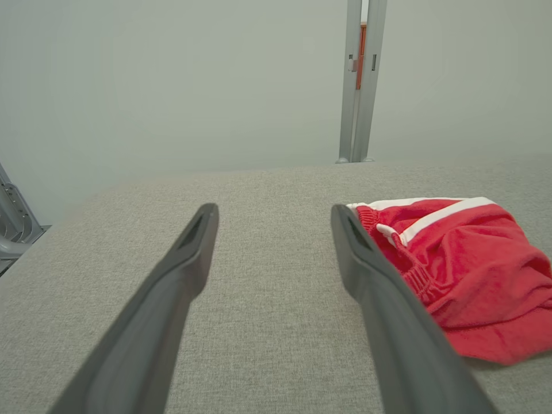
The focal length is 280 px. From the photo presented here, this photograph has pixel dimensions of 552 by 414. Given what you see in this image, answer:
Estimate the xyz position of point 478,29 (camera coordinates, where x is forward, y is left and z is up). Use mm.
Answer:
(613, -453, 399)

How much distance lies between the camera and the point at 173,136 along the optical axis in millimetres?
740

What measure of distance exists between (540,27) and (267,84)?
63.7 centimetres

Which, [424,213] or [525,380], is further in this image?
[424,213]

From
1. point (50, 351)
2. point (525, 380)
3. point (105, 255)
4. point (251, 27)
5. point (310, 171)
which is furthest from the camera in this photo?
point (251, 27)

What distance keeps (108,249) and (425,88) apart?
29.61 inches

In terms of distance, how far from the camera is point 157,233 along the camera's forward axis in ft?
1.102

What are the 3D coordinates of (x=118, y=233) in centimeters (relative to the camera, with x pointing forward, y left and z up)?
(34.5, 19.7, -3.4)

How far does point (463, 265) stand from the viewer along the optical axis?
21.2cm

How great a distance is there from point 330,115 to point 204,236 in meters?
0.703

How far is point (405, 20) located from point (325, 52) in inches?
7.19

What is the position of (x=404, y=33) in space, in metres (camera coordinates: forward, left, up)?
(0.619, -0.288, 0.390)

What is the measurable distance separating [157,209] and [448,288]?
13.57 inches

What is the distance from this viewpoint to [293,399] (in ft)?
0.620

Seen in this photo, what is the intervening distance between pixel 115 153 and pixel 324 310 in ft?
2.464

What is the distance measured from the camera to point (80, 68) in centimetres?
63.7

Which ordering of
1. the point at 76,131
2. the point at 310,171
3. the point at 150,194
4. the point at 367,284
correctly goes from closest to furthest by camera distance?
the point at 367,284 < the point at 150,194 < the point at 310,171 < the point at 76,131

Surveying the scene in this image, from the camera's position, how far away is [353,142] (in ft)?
2.520

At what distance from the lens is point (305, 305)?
24.2 cm

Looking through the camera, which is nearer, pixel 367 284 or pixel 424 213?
pixel 367 284

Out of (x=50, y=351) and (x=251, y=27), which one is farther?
(x=251, y=27)

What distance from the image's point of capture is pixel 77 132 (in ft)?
2.370

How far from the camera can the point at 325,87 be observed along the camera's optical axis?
0.686m
